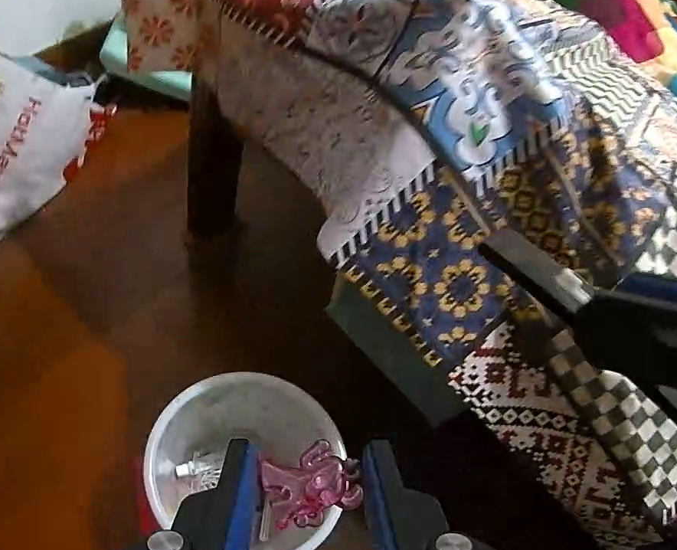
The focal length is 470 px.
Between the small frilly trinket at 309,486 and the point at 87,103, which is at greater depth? The point at 87,103, I'd say.
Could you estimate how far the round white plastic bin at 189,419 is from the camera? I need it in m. That's 0.431m.
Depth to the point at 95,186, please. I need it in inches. 28.2in from the camera.
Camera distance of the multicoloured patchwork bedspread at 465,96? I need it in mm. 282mm from the camera.
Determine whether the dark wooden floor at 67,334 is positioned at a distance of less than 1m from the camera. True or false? True
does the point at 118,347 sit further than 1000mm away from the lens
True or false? False
